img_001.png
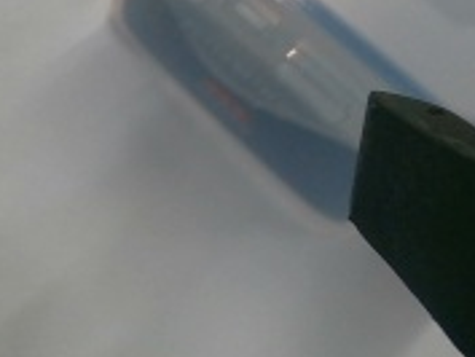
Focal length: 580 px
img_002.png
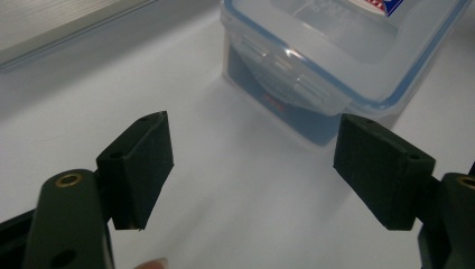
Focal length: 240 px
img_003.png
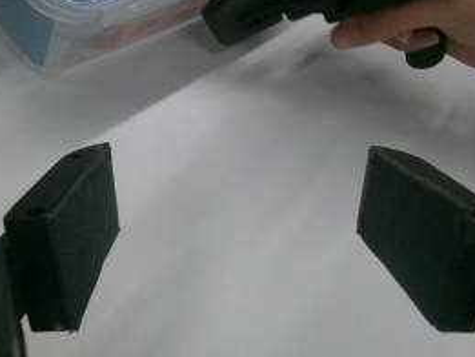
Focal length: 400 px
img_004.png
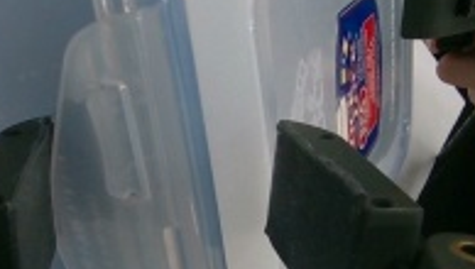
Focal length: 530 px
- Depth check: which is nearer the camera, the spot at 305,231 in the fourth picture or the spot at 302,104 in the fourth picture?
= spot at 305,231 in the fourth picture
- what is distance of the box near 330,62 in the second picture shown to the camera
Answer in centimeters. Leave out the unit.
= 23.3
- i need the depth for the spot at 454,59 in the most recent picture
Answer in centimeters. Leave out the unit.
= 31.9
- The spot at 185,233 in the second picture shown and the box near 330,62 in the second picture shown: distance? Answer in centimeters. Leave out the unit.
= 19.7
